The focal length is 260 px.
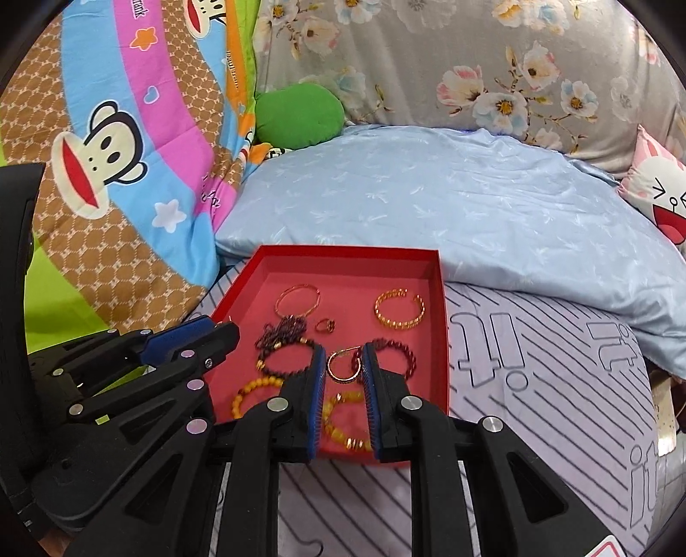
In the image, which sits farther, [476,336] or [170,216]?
[170,216]

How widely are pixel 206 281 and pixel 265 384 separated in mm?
215

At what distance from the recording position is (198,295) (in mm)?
355

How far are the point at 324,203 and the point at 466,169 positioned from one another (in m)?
0.375

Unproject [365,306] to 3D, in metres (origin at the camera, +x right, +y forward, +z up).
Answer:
(0.025, 0.317, -0.022)

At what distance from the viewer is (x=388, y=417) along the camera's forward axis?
0.251ft

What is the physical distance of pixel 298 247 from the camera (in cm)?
34.6

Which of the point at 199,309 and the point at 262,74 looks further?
the point at 262,74

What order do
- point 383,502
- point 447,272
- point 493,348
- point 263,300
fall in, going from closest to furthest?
point 383,502 → point 493,348 → point 447,272 → point 263,300

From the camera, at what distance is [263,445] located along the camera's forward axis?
60mm

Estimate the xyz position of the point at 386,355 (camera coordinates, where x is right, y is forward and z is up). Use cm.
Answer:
(4.3, 26.3, -6.9)

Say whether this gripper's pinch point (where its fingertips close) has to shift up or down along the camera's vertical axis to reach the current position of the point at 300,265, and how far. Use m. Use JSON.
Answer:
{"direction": "up", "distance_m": 0.068}

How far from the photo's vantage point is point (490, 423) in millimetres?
65

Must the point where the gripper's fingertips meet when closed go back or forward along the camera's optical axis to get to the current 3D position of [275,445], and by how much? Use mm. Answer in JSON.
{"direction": "back", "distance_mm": 65}

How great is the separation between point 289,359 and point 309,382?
189 millimetres

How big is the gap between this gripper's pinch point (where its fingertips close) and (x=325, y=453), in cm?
9.1

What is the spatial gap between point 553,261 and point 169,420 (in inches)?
16.81

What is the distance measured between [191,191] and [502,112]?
102.0 cm

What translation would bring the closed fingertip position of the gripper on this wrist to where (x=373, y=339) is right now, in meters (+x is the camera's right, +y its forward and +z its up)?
(0.029, 0.143, -0.017)

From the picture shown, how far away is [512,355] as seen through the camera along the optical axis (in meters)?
0.238

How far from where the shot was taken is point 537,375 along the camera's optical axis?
212mm

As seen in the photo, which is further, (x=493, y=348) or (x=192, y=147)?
(x=192, y=147)

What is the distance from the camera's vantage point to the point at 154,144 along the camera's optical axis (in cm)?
34.6

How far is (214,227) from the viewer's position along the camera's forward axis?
431 millimetres

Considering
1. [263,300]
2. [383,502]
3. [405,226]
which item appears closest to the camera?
[383,502]

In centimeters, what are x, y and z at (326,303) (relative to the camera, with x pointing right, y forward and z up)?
(-2.3, 32.7, -1.9)

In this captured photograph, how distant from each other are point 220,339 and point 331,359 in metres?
0.152
